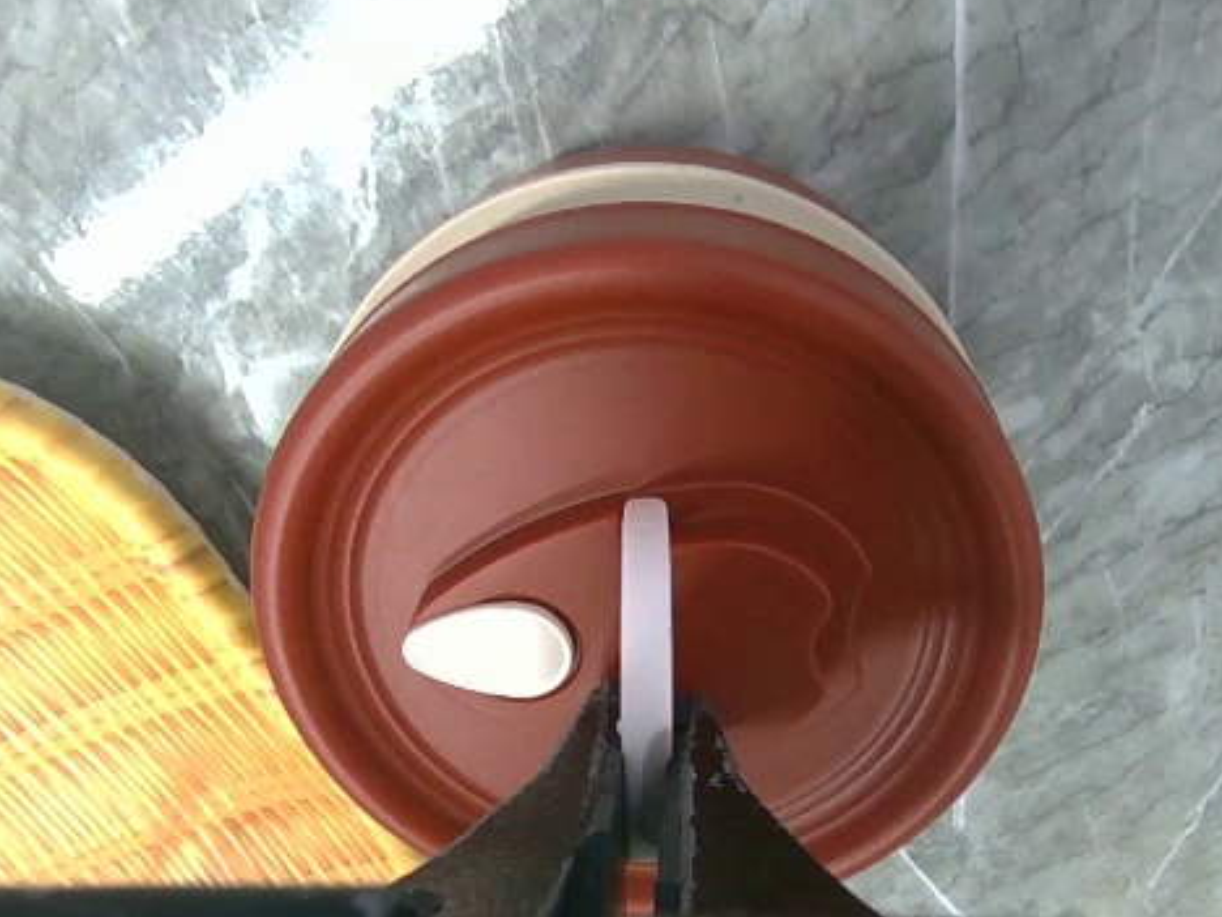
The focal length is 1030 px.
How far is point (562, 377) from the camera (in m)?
0.13
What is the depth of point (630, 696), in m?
0.12
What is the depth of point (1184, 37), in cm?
17.6
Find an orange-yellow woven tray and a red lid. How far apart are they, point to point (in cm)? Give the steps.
Orange-yellow woven tray: at (82, 722), depth ~ 24.1 cm
Red lid: at (596, 356), depth ~ 12.8 cm
Gap across the image ~ 14.7 cm
Depth gap = 24.1 - 12.8 = 11.3 cm
Distance = sqrt(gap across the image**2 + depth gap**2) = sqrt(14.7**2 + 11.3**2) = 18.5 cm
